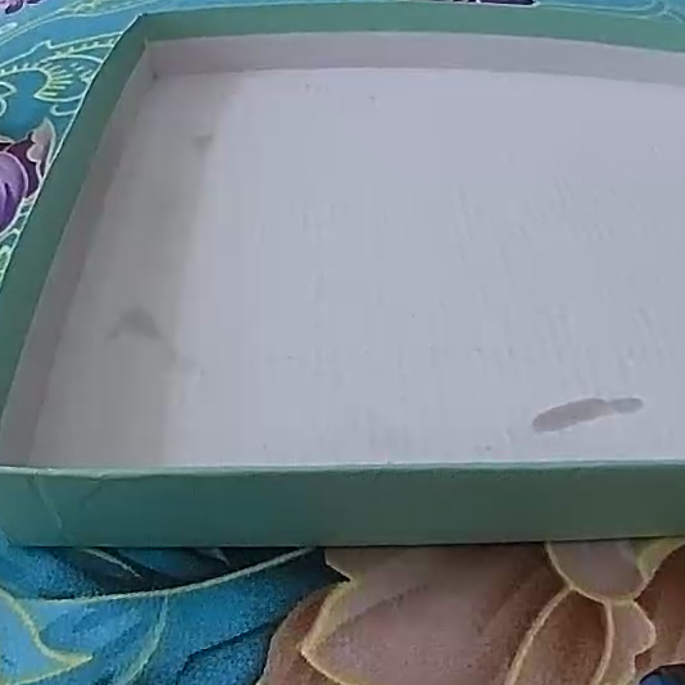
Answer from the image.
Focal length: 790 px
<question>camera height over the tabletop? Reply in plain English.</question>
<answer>It's 147 mm up.</answer>
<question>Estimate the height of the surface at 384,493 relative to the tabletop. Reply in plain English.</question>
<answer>Its height is 20 mm.</answer>
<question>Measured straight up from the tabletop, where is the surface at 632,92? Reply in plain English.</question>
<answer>It's 0 mm up.</answer>
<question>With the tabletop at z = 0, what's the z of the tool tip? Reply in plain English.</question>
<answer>The drop is 22 mm.</answer>
